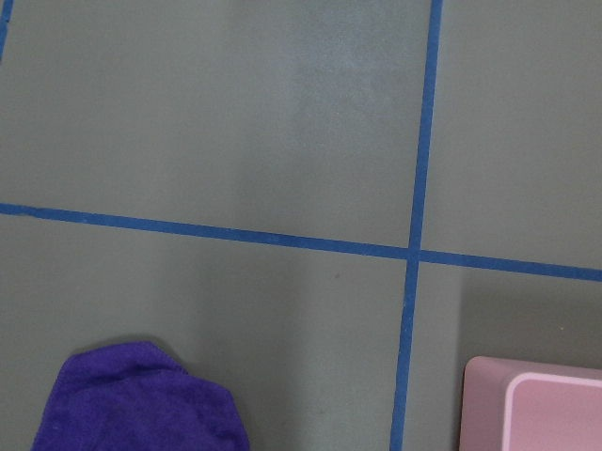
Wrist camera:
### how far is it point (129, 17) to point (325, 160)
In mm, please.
230

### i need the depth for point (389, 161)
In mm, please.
383

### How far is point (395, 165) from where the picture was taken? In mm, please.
382

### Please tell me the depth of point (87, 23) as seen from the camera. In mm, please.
408

